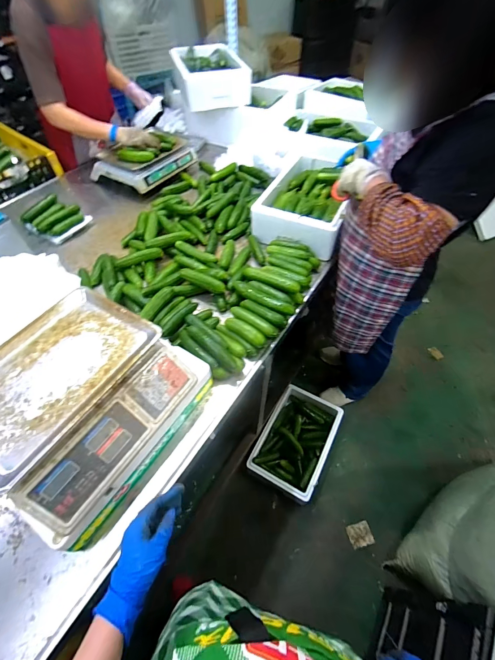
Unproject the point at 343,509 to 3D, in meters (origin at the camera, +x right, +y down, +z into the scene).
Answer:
(0.422, 0.792, 1.369)

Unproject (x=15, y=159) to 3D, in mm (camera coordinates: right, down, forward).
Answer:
(-1185, -871, 1585)

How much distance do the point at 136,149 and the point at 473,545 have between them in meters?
1.77

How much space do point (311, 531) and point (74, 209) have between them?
154.4cm

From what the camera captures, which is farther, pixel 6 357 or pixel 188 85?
pixel 188 85

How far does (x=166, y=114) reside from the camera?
5.503ft

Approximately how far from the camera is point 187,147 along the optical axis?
1.35 metres

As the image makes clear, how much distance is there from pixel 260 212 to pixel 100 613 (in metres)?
0.98

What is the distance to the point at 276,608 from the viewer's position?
1.12 metres

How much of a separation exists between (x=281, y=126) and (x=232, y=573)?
1837mm

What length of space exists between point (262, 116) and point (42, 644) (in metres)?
1.78

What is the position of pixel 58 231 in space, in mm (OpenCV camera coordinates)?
(-668, -349, 1097)

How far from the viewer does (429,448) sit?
1.51 metres

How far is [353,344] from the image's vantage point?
118.9 cm

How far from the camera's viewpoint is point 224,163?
4.692 feet

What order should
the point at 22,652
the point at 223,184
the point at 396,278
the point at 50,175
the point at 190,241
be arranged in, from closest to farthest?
the point at 22,652 → the point at 396,278 → the point at 190,241 → the point at 223,184 → the point at 50,175

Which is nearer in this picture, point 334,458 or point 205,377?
point 205,377

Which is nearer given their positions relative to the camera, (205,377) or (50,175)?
(205,377)

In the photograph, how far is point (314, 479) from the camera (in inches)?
51.10

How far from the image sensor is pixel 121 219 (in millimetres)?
1197

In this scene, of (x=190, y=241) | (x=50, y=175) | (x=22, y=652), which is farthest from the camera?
(x=50, y=175)

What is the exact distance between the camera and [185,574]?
111.6cm

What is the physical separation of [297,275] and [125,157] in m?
0.92
